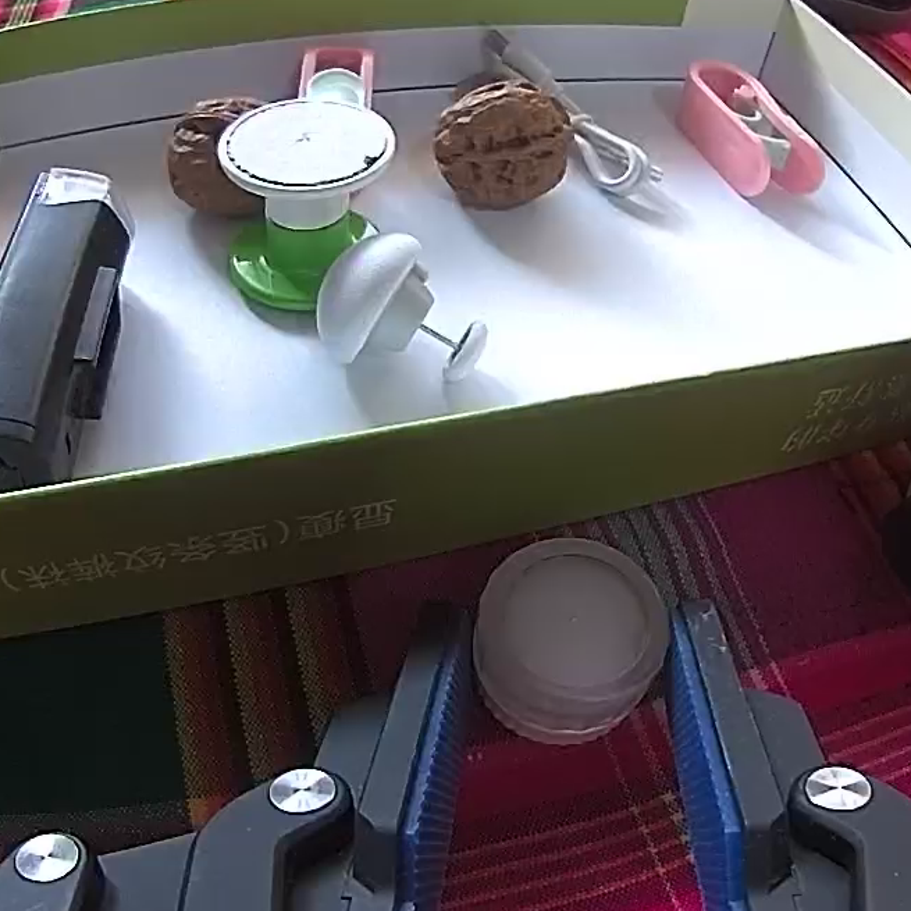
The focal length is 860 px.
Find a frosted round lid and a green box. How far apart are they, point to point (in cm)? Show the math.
Frosted round lid: pixel (572, 641), depth ≈ 11.4 cm
Green box: pixel (426, 495), depth ≈ 12.1 cm
Difference in the image plane ≈ 2.8 cm
Depth difference = 12.1 - 11.4 = 0.7 cm
Straight-line distance = sqrt(difference in the image plane^2 + depth difference^2) = sqrt(2.8^2 + 0.7^2) = 2.9 cm
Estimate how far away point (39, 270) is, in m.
0.12
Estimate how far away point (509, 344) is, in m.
0.17
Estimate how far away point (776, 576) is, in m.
0.15
